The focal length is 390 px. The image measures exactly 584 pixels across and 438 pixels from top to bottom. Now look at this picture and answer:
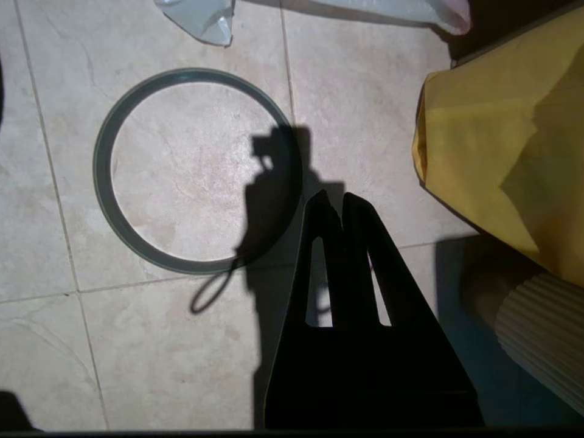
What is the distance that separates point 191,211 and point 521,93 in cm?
39.2

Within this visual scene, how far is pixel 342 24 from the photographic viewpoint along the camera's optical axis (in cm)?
49.3

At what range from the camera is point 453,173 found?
464 millimetres

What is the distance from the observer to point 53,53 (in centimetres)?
47.4

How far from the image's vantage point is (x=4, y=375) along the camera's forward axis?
53.0cm

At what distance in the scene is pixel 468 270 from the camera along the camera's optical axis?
22.22 inches

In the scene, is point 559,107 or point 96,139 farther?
point 96,139

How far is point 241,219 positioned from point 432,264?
0.28m

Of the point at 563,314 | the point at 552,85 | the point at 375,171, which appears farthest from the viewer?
the point at 375,171

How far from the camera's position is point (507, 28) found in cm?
50.8

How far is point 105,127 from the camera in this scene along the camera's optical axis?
490 millimetres

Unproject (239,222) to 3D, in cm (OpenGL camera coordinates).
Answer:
(-6.8, -0.5, -52.4)

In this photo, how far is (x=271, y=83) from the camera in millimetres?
499

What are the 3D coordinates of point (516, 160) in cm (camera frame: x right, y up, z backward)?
(22.3, 5.8, -37.7)

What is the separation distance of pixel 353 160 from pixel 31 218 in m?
0.41

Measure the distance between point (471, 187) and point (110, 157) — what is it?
44.0 cm

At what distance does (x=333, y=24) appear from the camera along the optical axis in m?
0.49

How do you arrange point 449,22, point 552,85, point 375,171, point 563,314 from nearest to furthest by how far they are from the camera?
point 552,85
point 563,314
point 449,22
point 375,171

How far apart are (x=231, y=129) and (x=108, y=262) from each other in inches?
9.22

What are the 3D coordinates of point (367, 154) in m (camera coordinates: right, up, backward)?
(0.101, 0.087, -0.523)

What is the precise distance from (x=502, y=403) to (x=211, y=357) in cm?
46.5

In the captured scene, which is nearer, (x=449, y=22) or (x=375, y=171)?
(x=449, y=22)

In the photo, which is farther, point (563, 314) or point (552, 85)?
point (563, 314)
